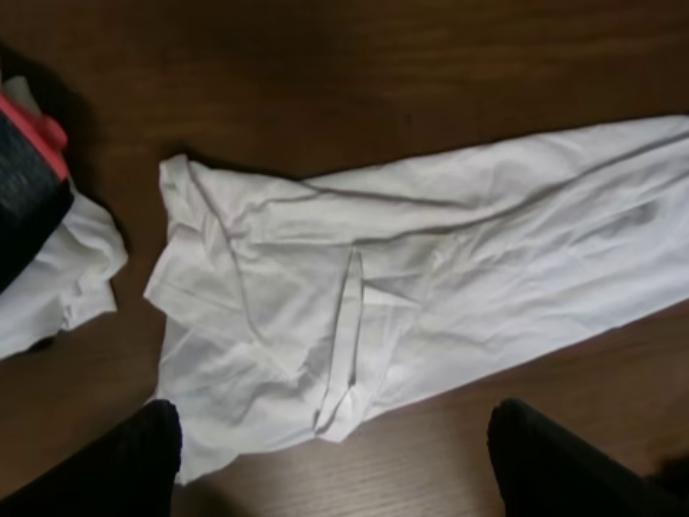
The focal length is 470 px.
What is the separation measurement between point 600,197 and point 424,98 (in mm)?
185

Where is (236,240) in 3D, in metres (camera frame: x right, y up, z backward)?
(-0.090, 0.015, -0.384)

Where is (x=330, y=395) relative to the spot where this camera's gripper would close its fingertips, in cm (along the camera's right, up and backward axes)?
(-0.8, -7.5, -27.6)

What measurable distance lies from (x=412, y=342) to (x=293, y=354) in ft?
0.335

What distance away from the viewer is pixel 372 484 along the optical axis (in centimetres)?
39.5

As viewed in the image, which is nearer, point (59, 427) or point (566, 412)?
point (59, 427)

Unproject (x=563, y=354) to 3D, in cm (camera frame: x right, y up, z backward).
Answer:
(19.6, -8.6, -41.9)

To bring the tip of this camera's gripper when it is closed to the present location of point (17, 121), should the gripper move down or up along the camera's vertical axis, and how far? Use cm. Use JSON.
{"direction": "up", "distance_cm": 11.8}

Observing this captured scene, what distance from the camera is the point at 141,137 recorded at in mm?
376

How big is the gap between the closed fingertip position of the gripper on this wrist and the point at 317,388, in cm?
28.6

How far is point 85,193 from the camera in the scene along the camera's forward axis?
36.9 cm

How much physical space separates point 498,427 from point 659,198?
43.8cm

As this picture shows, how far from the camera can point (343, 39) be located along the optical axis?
0.399 meters

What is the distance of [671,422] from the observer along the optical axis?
428mm

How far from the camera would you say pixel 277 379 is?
14.65 inches

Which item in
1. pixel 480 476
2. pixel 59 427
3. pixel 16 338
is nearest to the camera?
pixel 16 338

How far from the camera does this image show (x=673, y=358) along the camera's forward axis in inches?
16.97

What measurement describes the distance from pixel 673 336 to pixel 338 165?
0.346 meters

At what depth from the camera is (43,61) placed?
0.367 meters

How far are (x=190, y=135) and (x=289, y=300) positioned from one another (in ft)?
0.520

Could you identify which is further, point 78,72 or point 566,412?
point 566,412

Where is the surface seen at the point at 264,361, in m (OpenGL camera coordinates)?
(-0.064, -0.082, -0.372)

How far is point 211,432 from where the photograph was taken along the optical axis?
343mm

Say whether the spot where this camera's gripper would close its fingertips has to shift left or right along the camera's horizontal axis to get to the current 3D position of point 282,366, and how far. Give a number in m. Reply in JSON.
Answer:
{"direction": "left", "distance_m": 0.048}

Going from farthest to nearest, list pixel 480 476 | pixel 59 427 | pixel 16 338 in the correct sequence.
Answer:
pixel 480 476, pixel 59 427, pixel 16 338

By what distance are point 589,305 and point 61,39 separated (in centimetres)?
50.3

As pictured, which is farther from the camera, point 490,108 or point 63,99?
point 490,108
